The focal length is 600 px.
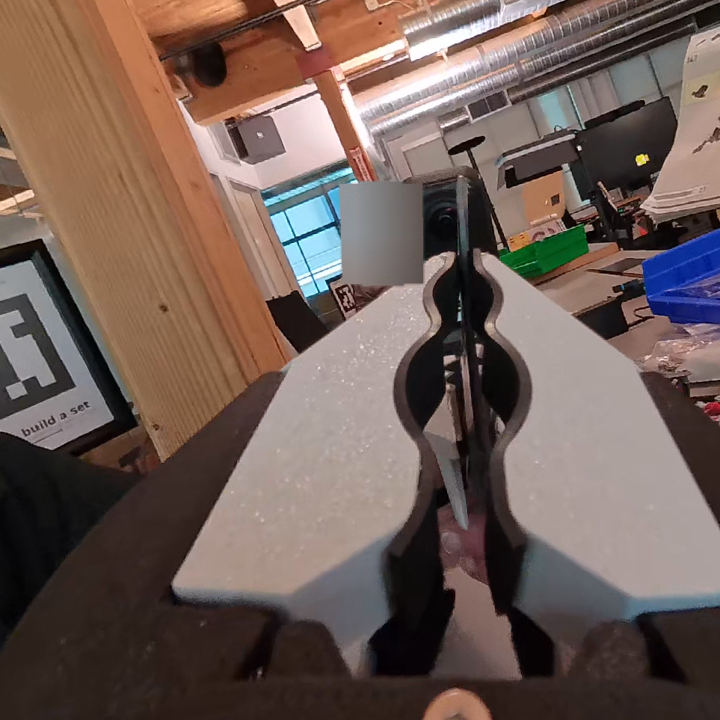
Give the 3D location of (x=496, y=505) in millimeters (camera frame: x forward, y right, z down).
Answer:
(73, 17, 18)

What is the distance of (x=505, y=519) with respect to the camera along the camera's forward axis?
7.1cm

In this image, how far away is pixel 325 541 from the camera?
72 millimetres

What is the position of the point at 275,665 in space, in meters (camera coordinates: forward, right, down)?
(0.063, -0.007, 0.029)

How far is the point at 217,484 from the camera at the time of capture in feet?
0.266

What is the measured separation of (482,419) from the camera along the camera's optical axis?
16.7cm

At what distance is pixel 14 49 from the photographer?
83.6 cm

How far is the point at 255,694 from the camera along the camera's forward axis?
5.6 cm

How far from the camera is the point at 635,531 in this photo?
67mm

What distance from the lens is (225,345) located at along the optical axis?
2.839 ft

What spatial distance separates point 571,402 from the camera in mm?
85

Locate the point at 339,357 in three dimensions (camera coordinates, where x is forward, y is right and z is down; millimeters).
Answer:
(100, -2, -1)

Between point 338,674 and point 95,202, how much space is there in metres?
0.898
